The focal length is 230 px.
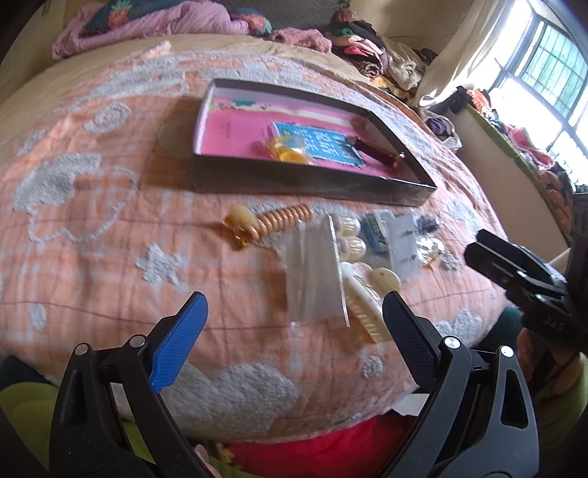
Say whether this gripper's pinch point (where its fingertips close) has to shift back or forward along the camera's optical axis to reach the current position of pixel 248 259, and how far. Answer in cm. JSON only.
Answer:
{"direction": "forward", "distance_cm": 4.2}

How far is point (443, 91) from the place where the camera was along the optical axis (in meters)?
1.215

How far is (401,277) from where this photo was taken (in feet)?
0.661

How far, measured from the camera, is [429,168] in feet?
1.291

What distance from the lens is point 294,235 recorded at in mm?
180

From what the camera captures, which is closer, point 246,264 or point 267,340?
point 267,340

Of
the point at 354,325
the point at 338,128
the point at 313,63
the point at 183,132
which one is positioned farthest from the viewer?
the point at 313,63

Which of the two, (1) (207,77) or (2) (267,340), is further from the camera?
(1) (207,77)

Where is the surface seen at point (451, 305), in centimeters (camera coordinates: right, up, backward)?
(18.8, -8.4, -21.1)

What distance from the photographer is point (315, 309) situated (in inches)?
5.77

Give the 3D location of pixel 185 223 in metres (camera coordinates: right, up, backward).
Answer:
(-0.087, 0.009, -0.168)

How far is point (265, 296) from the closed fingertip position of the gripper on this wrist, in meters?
0.036

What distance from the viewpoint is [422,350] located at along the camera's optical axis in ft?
0.214

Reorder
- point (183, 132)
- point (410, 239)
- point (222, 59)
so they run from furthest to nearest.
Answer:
point (222, 59) > point (183, 132) > point (410, 239)

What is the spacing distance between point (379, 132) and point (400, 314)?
375 millimetres

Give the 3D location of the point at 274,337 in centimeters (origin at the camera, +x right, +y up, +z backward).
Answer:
(-1.3, -7.1, -14.6)

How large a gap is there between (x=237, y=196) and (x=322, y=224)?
0.265 ft

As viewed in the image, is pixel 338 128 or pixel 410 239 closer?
pixel 410 239

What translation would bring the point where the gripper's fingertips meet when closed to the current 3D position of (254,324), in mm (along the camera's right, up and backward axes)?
(-27, -27, -15)

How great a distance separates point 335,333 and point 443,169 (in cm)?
45.3

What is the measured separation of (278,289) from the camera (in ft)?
0.542

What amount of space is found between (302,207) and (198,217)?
92 millimetres

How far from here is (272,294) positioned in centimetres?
16.2

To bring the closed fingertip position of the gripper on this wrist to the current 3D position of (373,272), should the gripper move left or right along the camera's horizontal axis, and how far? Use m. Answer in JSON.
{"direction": "right", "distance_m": 0.064}

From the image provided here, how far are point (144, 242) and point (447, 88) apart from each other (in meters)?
2.049

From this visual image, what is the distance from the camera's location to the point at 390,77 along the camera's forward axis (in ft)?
4.396

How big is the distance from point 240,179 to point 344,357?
168 mm
